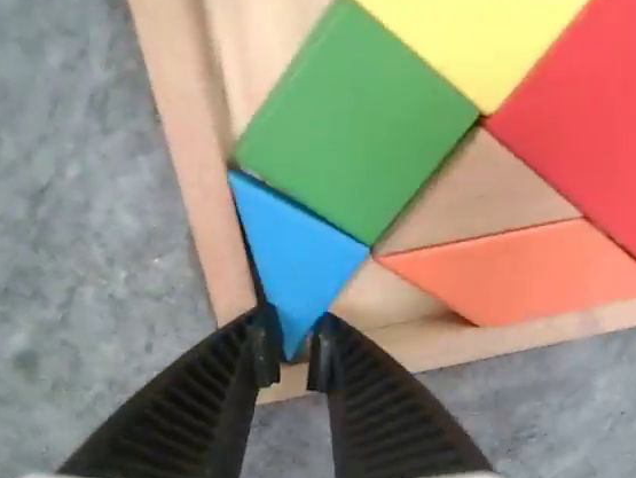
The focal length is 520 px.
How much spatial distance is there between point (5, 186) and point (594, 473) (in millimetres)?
183

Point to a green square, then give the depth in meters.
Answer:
(355, 128), 0.102 meters

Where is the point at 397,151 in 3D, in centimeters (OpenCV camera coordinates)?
(1.6, -1.8, 10.5)

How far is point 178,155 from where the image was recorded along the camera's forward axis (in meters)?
0.101

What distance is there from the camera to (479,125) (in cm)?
10.4

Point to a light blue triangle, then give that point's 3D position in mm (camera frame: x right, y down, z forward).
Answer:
[298, 260], at (-4, 5, 114)

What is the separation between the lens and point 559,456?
159 millimetres

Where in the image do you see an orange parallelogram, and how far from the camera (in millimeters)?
[516, 273], 119 millimeters

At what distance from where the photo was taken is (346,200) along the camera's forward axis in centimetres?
10.9

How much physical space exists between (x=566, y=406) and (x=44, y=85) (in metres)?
0.155

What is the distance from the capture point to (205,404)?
0.091 m

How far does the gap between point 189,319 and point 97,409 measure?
0.109ft

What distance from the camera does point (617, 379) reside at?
0.150 meters

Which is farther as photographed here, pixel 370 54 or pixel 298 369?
pixel 298 369

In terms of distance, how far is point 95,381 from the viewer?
122 millimetres

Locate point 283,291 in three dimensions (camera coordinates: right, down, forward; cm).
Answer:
(-0.8, 1.2, 11.8)

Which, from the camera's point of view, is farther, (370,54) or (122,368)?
(122,368)

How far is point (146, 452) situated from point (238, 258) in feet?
0.146

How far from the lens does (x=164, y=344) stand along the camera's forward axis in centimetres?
12.1
